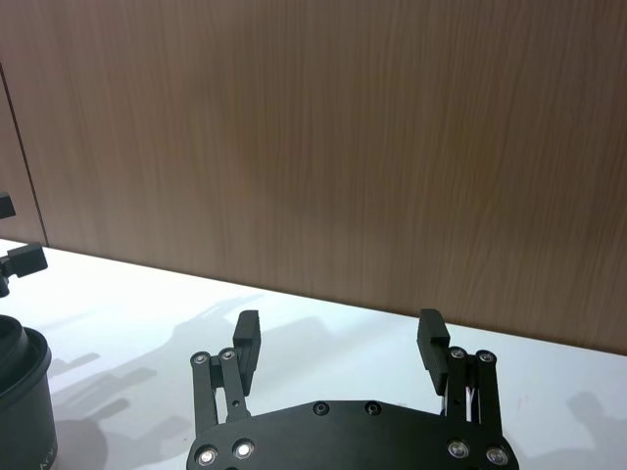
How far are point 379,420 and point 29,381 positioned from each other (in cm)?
21.6

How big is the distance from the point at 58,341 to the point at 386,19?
0.458 m

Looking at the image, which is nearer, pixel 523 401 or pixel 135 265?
pixel 523 401

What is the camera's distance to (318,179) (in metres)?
0.427

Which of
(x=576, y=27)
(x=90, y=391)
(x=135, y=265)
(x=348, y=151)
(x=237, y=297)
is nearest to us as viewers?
(x=576, y=27)

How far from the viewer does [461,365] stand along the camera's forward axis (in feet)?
0.470

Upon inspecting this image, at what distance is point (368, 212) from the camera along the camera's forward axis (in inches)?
16.62

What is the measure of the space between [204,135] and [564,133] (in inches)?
14.62

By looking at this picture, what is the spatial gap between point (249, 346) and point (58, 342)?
34.9 centimetres

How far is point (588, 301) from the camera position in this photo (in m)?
0.379

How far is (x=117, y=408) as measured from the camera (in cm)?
31.7

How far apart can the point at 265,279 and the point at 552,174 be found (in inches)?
13.41

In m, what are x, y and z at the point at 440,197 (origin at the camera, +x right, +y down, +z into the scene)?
(0.127, -0.038, 0.390)

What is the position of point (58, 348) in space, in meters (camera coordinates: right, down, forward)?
(-0.263, 0.116, 0.390)

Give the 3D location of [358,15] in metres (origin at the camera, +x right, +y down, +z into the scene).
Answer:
(0.039, -0.204, 0.353)

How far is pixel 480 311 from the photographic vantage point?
0.421m

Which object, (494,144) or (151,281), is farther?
(151,281)

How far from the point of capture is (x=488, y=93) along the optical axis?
34.2 centimetres

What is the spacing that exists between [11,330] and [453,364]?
0.829ft

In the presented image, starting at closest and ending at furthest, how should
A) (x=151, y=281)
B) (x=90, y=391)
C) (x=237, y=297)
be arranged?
(x=90, y=391)
(x=237, y=297)
(x=151, y=281)

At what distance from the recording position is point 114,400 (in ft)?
1.067

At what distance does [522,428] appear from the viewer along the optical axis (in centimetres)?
30.5

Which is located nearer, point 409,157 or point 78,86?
point 409,157
